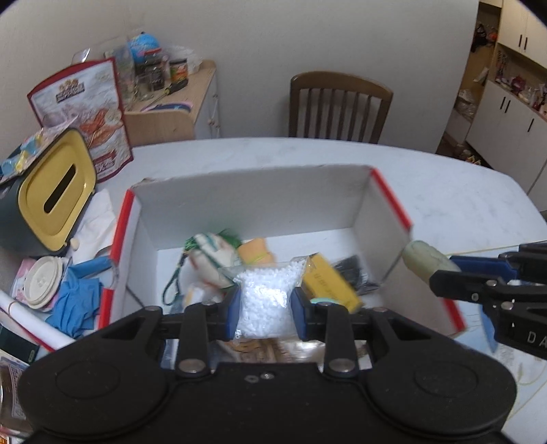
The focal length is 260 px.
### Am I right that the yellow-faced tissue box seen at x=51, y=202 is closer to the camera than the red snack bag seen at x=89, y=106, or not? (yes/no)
Yes

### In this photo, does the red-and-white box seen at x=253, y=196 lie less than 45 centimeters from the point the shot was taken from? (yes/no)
Yes

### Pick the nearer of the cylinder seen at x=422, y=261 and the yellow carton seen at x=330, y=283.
The cylinder, it seems.

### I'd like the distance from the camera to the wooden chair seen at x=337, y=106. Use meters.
About 0.984 meters.

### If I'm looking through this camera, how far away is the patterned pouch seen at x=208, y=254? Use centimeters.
Approximately 21.4 centimeters.

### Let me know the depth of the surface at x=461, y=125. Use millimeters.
Roughly 2001 millimeters.

